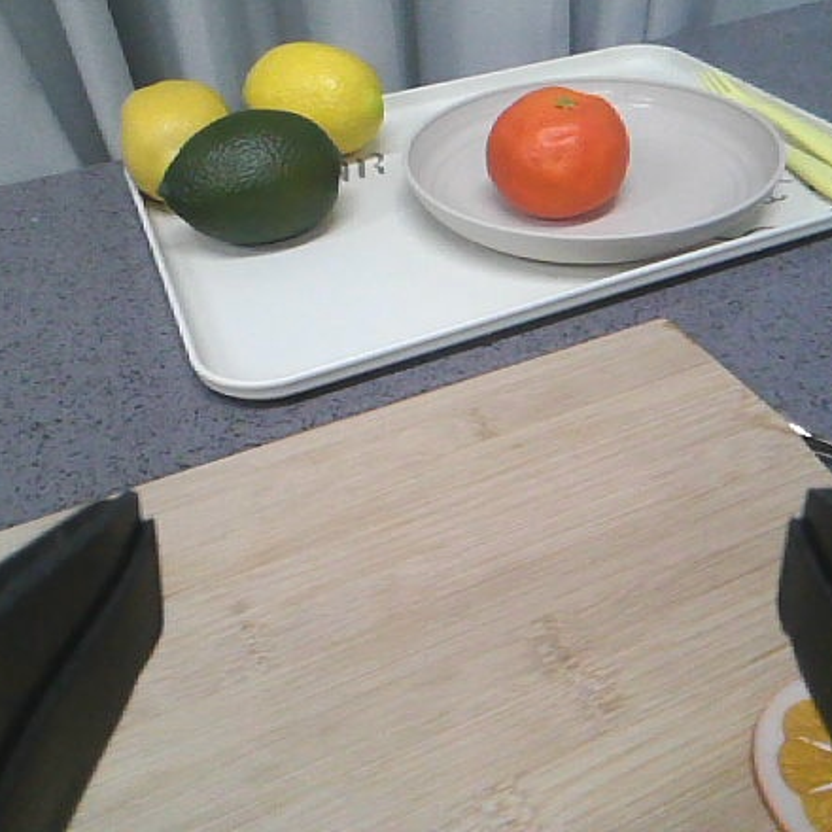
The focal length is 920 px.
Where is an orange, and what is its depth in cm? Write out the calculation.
Location: (556, 142)
Endpoints: (486, 153), (628, 153)
Size in the image = 628 - 486 = 142 px
Physical size ≈ 7.0 cm
Distance = focal length * physical size / size in the image = 920 * 7.0 / 142 = 45.4 cm
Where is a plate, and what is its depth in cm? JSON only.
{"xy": [708, 159], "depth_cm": 52.9}
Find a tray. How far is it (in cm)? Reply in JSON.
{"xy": [384, 288], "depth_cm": 43.8}
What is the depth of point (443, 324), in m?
0.411
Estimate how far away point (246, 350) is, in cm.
40.2
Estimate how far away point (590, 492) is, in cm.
30.7
